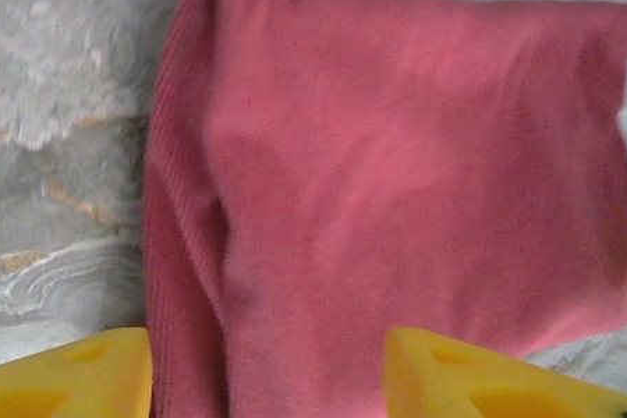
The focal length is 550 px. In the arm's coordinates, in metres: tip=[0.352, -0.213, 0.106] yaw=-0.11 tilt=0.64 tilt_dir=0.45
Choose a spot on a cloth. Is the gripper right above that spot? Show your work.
Cloth: pixel (378, 159)
Going straight down, the gripper lands at: (115, 240)
Error right in the image ≈ 0.083 m
Error up in the image ≈ 0.021 m
Image right, in the arm's axes = (cos(yaw), sin(yaw)) = (cos(-0.11), sin(-0.11)) = (0.994, -0.110)
Image up, in the arm's axes = (-sin(yaw), cos(yaw)) = (0.110, 0.994)
Move = error right × image right + error up × image up = 0.083 × (0.994, -0.110) + 0.021 × (0.110, 0.994) = (0.085, 0.012) m
New position = tip + move = (0.352, -0.213) + (0.085, 0.012) = (0.437, -0.201) m
Length of the move = √(0.085² + 0.012²) = 0.086 m
Lined up (within 0.02 m)? 0.086 ≥ 0.02, so no
